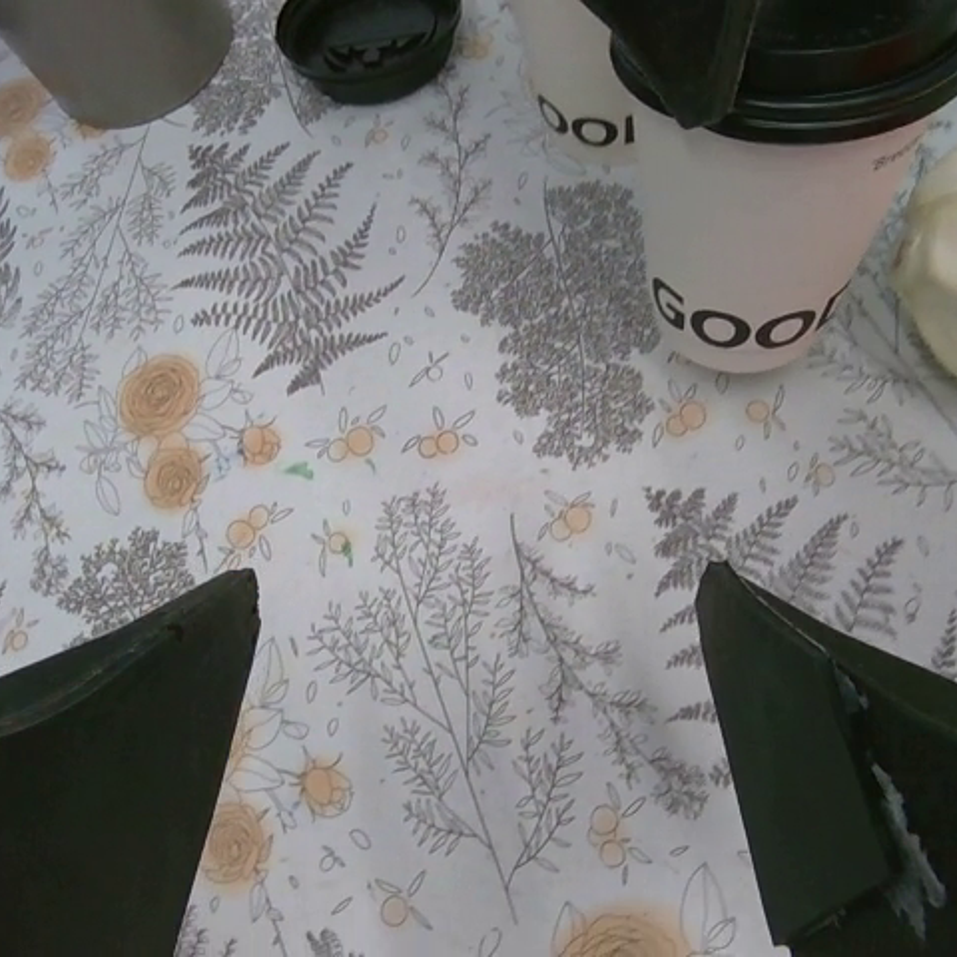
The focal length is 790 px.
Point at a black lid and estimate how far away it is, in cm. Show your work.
Location: (367, 50)
Edge pixels: (284, 52), (449, 52)
Span in pixels = 449 - 284 = 165 px
Real span ~ 8.2 cm
Depth = focal length * real span / span in pixels = 790 * 8.2 / 165 = 39.3 cm
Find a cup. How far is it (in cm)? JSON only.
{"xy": [585, 104], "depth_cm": 30.8}
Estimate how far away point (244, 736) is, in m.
0.29
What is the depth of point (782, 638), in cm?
10.9
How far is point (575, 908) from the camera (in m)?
0.25
